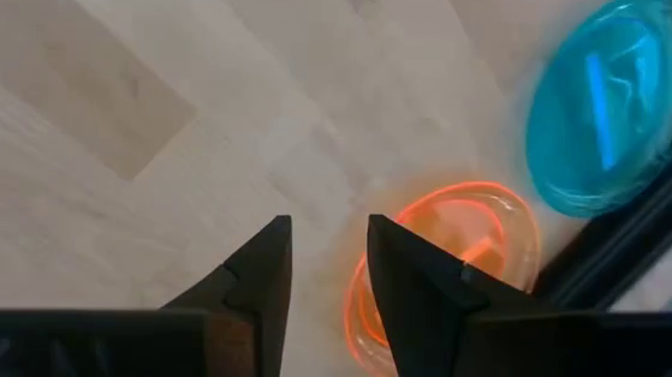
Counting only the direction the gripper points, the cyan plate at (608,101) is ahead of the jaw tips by 176 mm.
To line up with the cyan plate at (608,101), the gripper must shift right.
